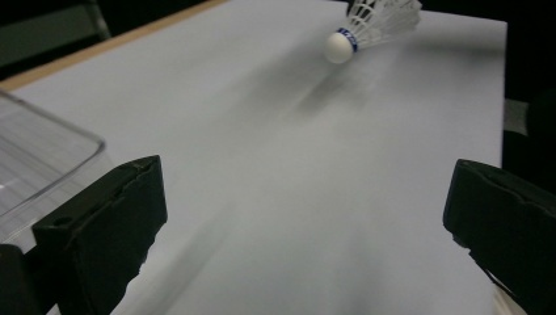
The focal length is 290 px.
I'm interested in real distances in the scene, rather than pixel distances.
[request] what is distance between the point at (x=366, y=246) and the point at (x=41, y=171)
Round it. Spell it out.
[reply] twenty-six centimetres
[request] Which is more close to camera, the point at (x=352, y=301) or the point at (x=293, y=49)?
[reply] the point at (x=352, y=301)
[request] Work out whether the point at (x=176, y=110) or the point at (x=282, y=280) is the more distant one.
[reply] the point at (x=176, y=110)
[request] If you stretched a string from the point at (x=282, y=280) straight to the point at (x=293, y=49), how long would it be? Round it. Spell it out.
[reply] thirty-three centimetres
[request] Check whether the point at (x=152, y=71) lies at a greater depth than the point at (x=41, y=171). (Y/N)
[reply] Y
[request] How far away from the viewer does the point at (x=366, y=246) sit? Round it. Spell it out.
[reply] eighteen centimetres
